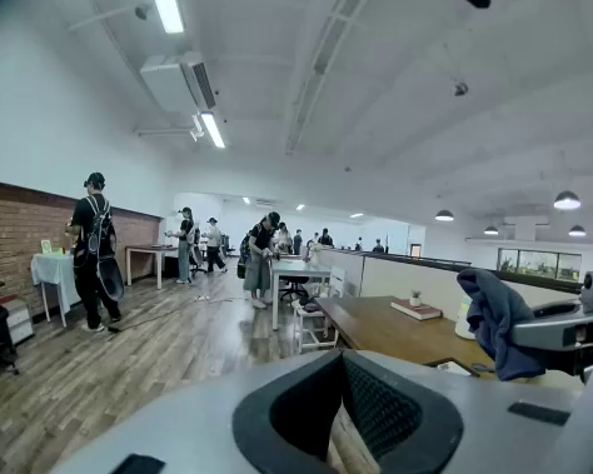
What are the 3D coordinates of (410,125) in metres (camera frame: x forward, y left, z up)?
(2.913, -2.036, 2.193)

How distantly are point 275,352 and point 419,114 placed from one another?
162.45 inches

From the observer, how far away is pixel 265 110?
3.22 metres

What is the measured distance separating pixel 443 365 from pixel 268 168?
4999mm

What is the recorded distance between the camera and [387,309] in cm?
90.4

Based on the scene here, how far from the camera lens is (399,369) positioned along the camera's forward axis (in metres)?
0.07

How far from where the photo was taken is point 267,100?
9.682 feet

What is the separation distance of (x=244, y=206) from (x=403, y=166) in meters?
4.52

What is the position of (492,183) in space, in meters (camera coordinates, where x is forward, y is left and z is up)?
(3.168, -4.827, 1.582)

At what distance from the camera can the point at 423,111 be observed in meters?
2.48

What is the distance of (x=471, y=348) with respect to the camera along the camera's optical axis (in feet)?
1.35

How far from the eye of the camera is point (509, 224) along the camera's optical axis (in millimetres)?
3402

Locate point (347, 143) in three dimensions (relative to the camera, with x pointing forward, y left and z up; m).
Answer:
(4.047, -1.083, 2.186)

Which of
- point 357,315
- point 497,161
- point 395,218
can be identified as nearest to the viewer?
point 357,315

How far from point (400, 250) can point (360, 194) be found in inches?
85.21

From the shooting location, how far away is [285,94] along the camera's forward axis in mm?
2759

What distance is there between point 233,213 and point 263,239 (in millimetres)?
3040

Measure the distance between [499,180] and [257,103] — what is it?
5647 mm

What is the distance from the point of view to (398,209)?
4.85 metres

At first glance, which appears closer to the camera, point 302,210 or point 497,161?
point 497,161

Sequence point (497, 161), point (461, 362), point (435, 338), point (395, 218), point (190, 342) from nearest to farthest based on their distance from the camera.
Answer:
point (461, 362)
point (435, 338)
point (190, 342)
point (497, 161)
point (395, 218)

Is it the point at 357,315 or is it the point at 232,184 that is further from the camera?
the point at 232,184

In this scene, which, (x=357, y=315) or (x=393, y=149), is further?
(x=393, y=149)
